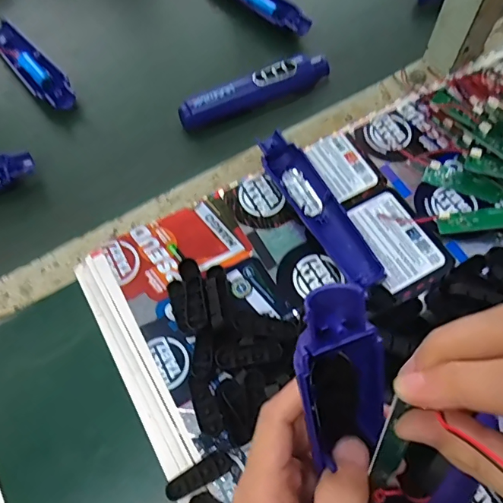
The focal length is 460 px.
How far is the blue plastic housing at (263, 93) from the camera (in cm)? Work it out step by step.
Endpoints: (179, 116), (328, 62)
Actual size ≈ 16.7 cm
Size in the image = sqrt((328 - 179)^2 + (116 - 62)^2) = 158 px
Depth = focal length * actual size / size in the image = 460 * 16.7 / 158 = 48.6 cm
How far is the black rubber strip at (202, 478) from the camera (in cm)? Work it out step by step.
Endpoints: (167, 498), (229, 456)
Actual size ≈ 5.2 cm
Size in the image = sqrt((229 - 167)^2 + (498 - 456)^2) = 75 px
Depth = focal length * actual size / size in the image = 460 * 5.2 / 75 = 31.9 cm
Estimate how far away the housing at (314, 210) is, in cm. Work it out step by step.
Endpoints: (267, 139), (374, 284)
Actual size ≈ 16.0 cm
Size in the image = sqrt((374 - 267)^2 + (284 - 139)^2) = 180 px
Depth = focal length * actual size / size in the image = 460 * 16.0 / 180 = 40.9 cm
